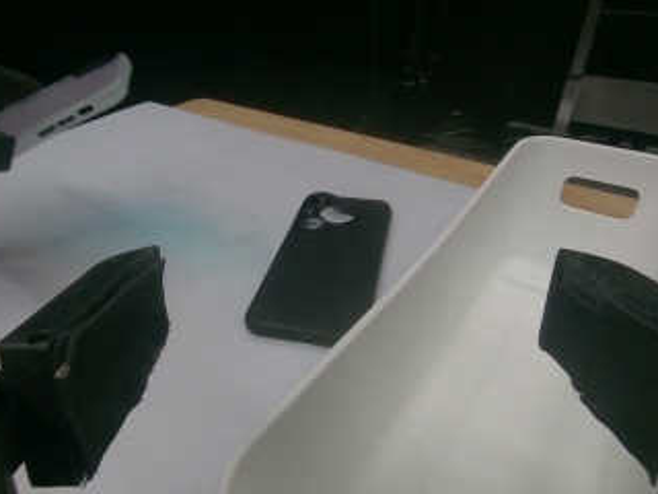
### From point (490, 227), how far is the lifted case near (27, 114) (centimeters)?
28.9

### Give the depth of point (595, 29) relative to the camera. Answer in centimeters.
136.7

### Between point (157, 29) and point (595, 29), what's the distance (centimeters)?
131.2

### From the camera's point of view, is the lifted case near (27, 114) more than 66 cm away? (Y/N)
N.

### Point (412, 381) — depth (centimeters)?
23.3

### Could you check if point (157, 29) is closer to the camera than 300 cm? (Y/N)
Y.

